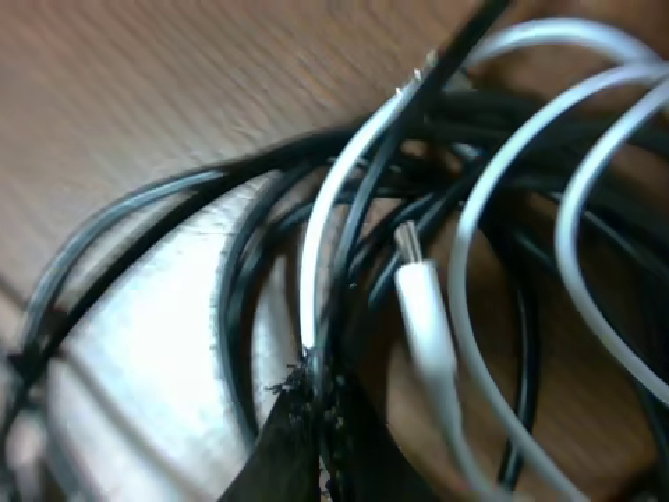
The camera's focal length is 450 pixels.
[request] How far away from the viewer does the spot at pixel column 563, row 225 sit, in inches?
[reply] Approx. 4.0 in.
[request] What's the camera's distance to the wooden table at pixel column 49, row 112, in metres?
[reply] Approx. 0.122 m.
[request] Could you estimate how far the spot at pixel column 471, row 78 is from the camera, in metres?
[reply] Approx. 0.105 m.
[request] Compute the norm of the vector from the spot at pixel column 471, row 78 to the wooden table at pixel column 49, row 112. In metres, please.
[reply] Approx. 0.113 m.
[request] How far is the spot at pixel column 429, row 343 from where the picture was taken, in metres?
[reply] Approx. 0.100 m.
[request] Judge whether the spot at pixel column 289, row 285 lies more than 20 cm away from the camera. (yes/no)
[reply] No.
